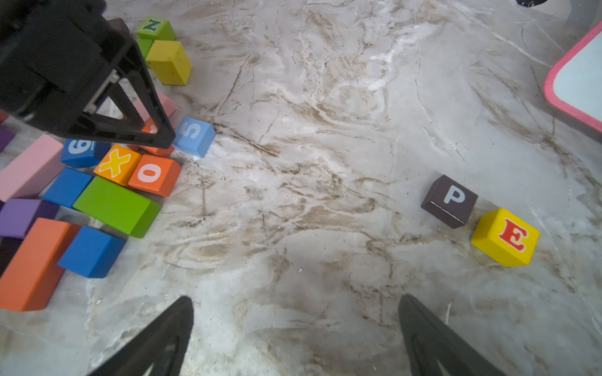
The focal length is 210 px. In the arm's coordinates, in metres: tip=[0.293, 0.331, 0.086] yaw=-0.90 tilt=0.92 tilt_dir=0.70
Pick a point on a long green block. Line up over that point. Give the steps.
Long green block: pixel (107, 201)
Where the gripper would land: (300, 303)
Gap right in the picture ~ -0.157 m
Gap up in the picture ~ 0.069 m
Picture right, in the arm's axes = (cos(yaw), sin(yaw)) = (cos(-0.90), sin(-0.90)) = (0.622, -0.783)
Picture up, in the arm's axes = (-sin(yaw), cos(yaw)) = (0.783, 0.622)
Move = gap right * picture right + gap up * picture up = -0.157 * (0.622, -0.783) + 0.069 * (0.783, 0.622) = (-0.044, 0.166) m
Goal = tip + move = (0.293, 0.331) + (-0.044, 0.166) = (0.249, 0.497) m
Distance to move = sqrt((-0.044)**2 + 0.166**2) = 0.172 m
Lined up already (within 0.02 m)? 0.172 >= 0.02, so no
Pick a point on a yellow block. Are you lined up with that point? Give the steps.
Yellow block: pixel (504, 237)
Where the gripper would land: (300, 303)
Gap right in the picture ~ 0.150 m
Gap up in the picture ~ 0.042 m
Picture right, in the arm's axes = (cos(yaw), sin(yaw)) = (cos(-0.90), sin(-0.90)) = (0.622, -0.783)
Picture up, in the arm's axes = (-sin(yaw), cos(yaw)) = (0.783, 0.622)
Move = gap right * picture right + gap up * picture up = 0.150 * (0.622, -0.783) + 0.042 * (0.783, 0.622) = (0.126, -0.091) m
Goal = tip + move = (0.293, 0.331) + (0.126, -0.091) = (0.419, 0.240) m
Distance to move = sqrt(0.126**2 + (-0.091)**2) = 0.155 m
Lined up (within 0.02 m)? 0.155 >= 0.02, so no
